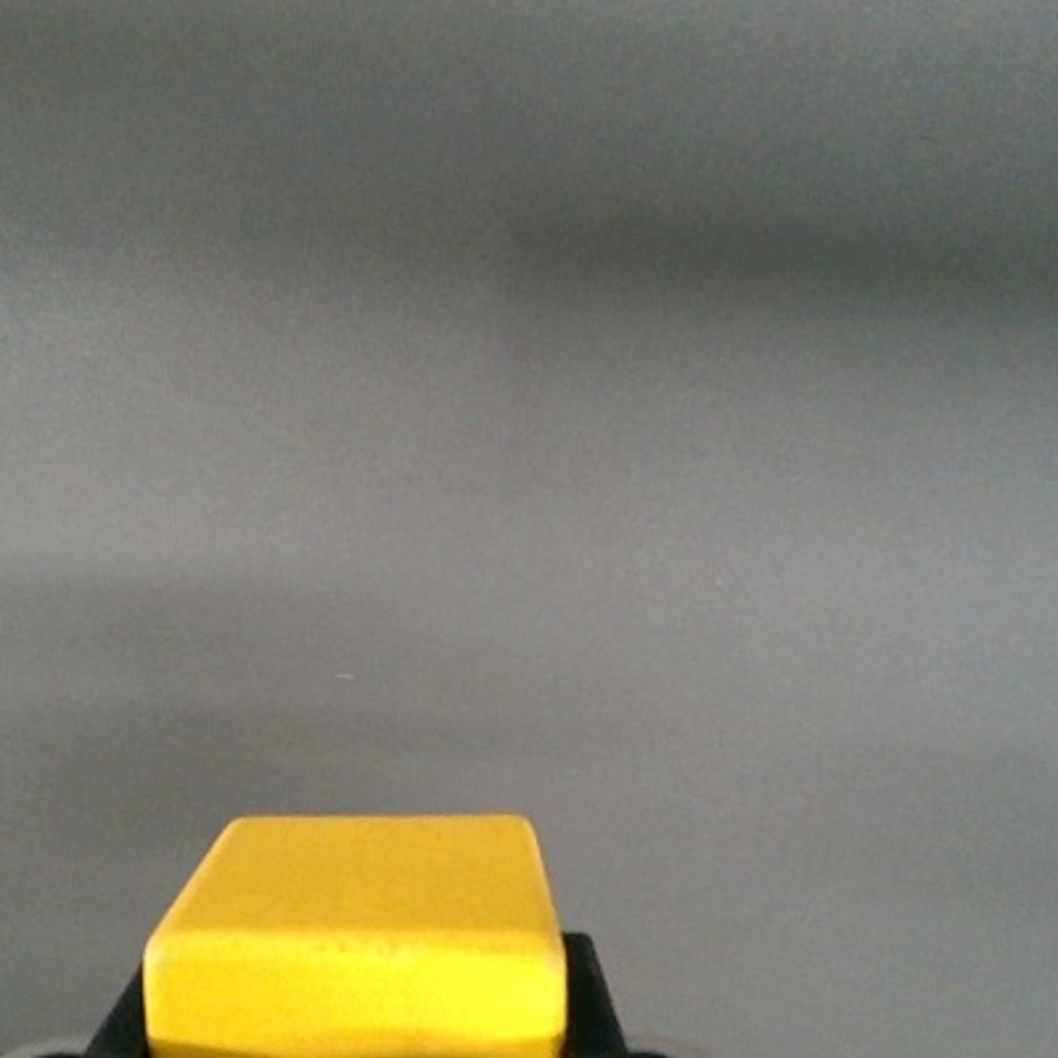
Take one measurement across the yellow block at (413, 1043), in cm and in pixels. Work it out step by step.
Real size ~ 4.9 cm
Edges: (152, 1043), (559, 1043)
Size in pixels = 559 - 152 = 407 px
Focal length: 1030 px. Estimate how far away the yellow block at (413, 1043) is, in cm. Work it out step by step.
Depth = focal length * real size / size in pixels = 1030 * 4.9 / 407 = 12.4 cm
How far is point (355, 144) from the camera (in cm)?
36.3
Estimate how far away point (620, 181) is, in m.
0.359
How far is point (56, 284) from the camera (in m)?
0.380
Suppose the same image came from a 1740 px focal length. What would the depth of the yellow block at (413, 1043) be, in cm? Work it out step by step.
Depth = focal length * real size / size in pixels = 1740 * 4.9 / 407 = 20.9 cm
